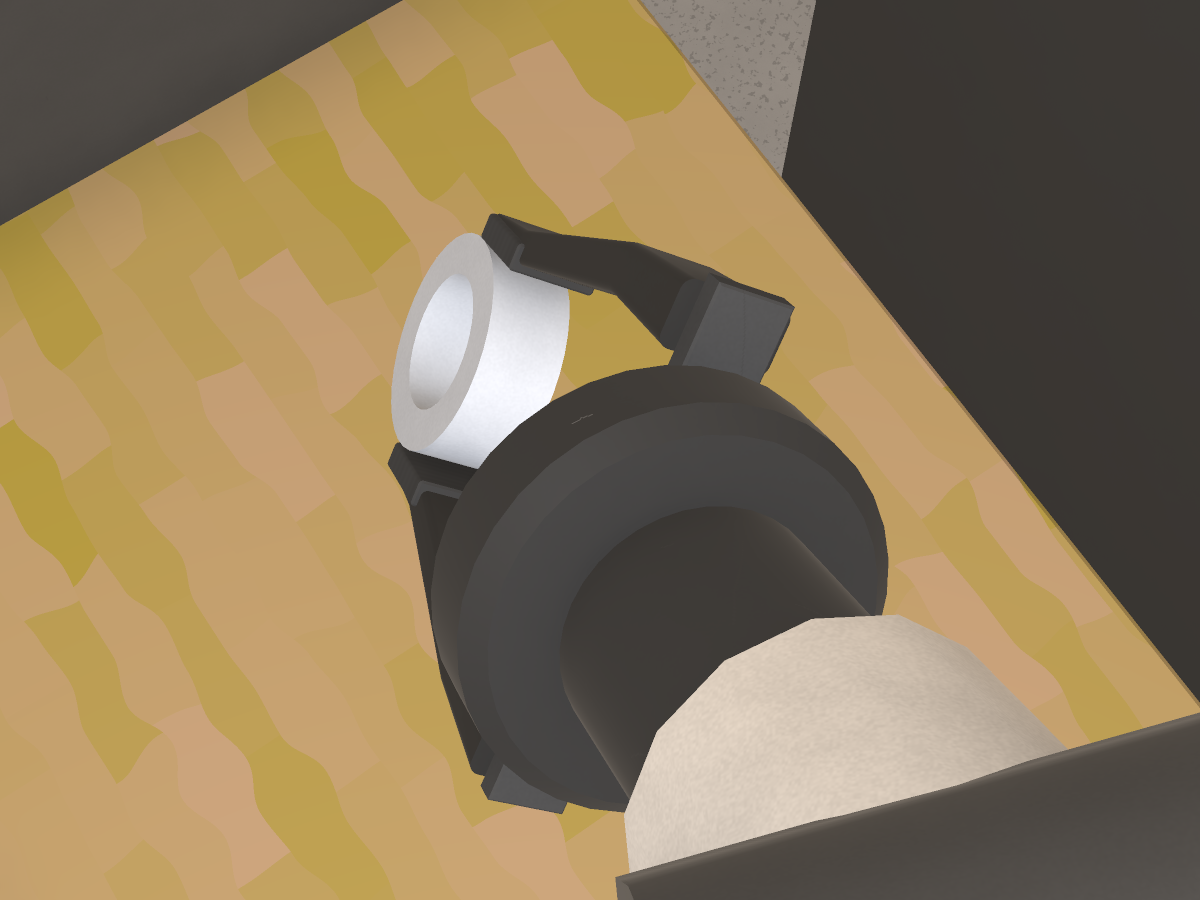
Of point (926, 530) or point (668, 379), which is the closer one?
point (668, 379)

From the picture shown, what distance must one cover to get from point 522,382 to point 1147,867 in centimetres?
24.5

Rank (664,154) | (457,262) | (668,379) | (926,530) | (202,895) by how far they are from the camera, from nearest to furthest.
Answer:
(668,379)
(457,262)
(202,895)
(926,530)
(664,154)

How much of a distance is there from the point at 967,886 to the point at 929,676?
0.06 m

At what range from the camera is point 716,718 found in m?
0.30

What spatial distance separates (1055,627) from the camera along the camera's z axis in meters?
0.71

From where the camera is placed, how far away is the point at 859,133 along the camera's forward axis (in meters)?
1.11

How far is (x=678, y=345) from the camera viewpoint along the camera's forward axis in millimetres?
379

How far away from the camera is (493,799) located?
0.40m

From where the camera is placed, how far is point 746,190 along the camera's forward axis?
2.529 ft

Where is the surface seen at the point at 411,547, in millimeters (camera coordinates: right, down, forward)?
(-64, 33, 720)

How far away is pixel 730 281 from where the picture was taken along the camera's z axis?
0.38m

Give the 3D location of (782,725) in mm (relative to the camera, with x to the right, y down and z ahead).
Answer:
(25, 38, 287)

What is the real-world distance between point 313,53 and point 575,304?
0.467ft

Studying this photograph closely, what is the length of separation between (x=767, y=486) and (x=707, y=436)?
0.02 metres

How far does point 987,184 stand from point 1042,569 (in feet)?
1.12

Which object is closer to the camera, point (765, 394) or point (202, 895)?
point (765, 394)

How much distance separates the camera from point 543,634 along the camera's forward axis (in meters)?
0.36

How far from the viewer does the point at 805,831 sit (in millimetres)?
260

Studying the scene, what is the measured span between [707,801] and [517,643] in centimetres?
7.6

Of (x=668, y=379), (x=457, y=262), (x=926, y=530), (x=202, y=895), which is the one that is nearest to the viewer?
(x=668, y=379)

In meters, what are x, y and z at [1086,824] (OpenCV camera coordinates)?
(0.056, 0.043, 0.243)
